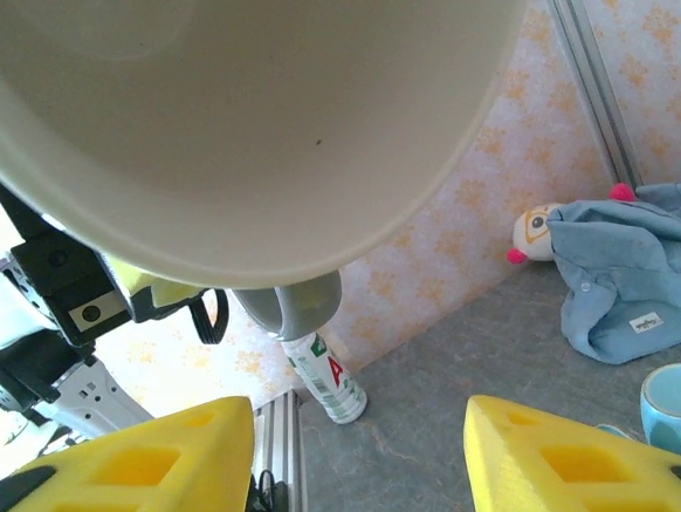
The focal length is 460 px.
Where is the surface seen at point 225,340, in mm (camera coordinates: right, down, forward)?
(-207, 151, 834)

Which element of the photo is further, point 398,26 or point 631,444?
point 398,26

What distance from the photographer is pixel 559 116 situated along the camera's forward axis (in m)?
0.76

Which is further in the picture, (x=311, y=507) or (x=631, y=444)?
(x=311, y=507)

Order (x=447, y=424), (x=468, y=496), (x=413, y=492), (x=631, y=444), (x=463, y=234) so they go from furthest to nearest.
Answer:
(x=463, y=234), (x=447, y=424), (x=413, y=492), (x=468, y=496), (x=631, y=444)

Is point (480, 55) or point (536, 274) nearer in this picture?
point (480, 55)

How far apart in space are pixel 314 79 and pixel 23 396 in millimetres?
490

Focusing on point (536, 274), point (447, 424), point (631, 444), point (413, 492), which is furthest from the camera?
point (536, 274)

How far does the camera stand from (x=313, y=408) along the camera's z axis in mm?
803

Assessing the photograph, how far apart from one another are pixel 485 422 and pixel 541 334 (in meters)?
0.63

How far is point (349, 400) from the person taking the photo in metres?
0.70

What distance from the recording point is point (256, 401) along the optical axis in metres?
0.89

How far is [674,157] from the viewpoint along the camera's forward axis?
675 mm

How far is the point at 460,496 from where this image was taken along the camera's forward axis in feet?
1.68

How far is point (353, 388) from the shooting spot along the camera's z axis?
0.71m

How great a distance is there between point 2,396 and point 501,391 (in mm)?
558

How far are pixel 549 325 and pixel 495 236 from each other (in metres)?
0.22

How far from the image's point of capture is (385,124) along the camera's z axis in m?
0.09

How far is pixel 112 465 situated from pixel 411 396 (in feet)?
2.16

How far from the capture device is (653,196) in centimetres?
67.3

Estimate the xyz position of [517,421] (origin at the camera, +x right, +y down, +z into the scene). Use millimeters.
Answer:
(31, 29, 79)

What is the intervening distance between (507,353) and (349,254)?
642 millimetres

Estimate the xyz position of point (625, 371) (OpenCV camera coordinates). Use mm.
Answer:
(332, 135, 520)
